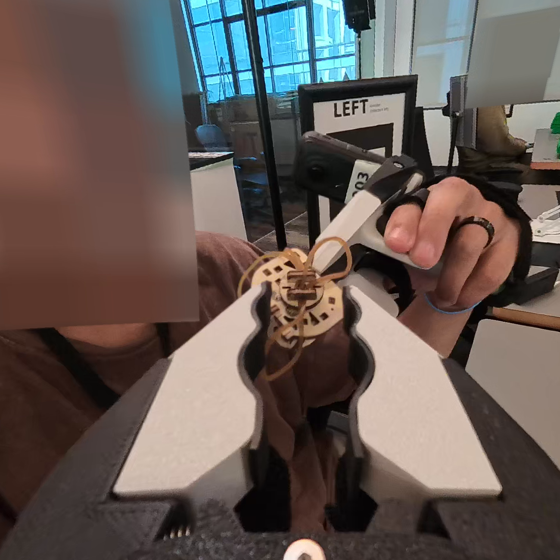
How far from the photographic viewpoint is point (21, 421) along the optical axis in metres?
0.273

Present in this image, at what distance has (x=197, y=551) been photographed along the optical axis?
1.86 inches

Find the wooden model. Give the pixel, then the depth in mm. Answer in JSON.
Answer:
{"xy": [302, 304], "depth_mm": 155}

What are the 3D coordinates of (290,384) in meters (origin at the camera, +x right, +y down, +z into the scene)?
(0.019, 0.145, 0.460)

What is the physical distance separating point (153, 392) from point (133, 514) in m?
0.030

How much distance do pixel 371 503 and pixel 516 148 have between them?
2257 mm

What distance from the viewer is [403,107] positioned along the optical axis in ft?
2.143

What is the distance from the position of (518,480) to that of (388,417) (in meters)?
0.026

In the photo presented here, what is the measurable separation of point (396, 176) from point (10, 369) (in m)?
0.315

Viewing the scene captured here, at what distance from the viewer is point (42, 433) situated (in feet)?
0.912

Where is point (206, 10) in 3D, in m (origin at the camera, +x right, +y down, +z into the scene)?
(-0.787, -3.055, 4.574)

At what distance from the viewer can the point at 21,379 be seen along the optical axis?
0.283 metres

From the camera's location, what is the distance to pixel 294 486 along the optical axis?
458 millimetres

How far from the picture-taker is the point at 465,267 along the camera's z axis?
210 mm

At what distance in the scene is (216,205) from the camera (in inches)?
113.29
